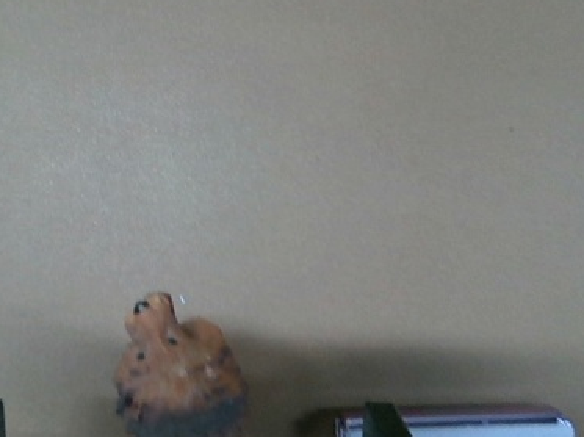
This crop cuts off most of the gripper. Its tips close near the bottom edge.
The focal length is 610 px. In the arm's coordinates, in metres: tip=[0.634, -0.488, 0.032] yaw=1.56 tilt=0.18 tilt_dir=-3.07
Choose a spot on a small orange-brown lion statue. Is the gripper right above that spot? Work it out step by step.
Small orange-brown lion statue: at (177, 431)
Spot straight below the gripper: (186, 416)
Error right in the picture ≈ 0.000 m
Error up in the picture ≈ 0.004 m
Picture right, in the arm's axes = (cos(yaw), sin(yaw)) = (cos(1.56), sin(1.56)) = (0.011, 1.000)
Picture up, in the arm's axes = (-sin(yaw), cos(yaw)) = (-1.000, 0.011)
Move = error right × picture right + error up × picture up = 0.000 × (0.011, 1.000) + 0.004 × (-1.000, 0.011) = (-0.004, 0.000) m
New position = tip + move = (0.634, -0.488) + (-0.004, 0.000) = (0.630, -0.488) m
Distance to move = √((-0.004)² + 0.000²) = 0.004 m
Lined up (within 0.02 m)? 0.004 < 0.02, so yes
